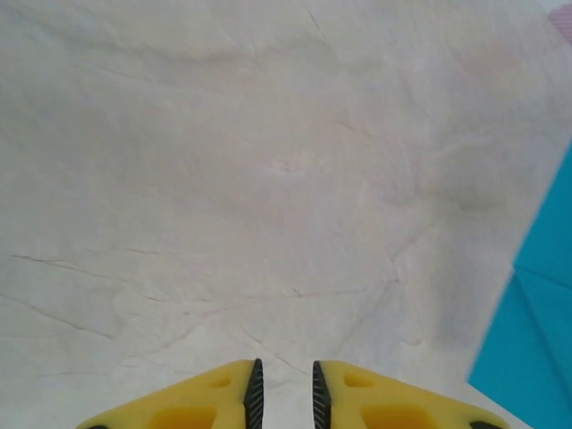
Between the creased paper located at (567,309) and pixel (97,183), which is nearer the lens?
That's pixel (97,183).
How far apart, point to point, are pixel (458,270) and the creased paper located at (567,309)?
They're about 12.0 centimeters apart.
Need depth of pixel (116,222) from the camera.
It's 19.8 centimeters away.
From the camera's point of view, is pixel (128,398) more than 9.6 centimeters away? (Y/N)
Y
In this picture, how far from the camera is pixel (277,279)?
Roughly 25.0 centimeters.
